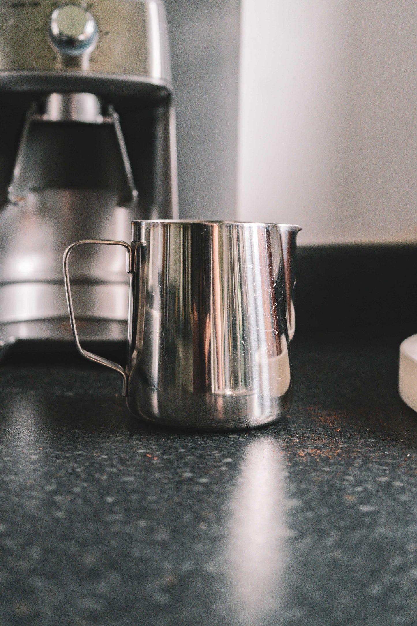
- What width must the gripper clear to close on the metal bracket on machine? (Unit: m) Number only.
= 0.064
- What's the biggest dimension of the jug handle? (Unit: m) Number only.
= 0.073
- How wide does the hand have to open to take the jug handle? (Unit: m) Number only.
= 0.033
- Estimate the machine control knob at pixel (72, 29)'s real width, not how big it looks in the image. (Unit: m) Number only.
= 0.028
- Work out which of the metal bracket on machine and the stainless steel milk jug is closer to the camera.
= stainless steel milk jug
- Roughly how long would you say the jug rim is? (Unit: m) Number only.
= 0.080
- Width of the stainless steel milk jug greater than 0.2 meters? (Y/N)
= N
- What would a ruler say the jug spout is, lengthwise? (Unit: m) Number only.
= 0.054
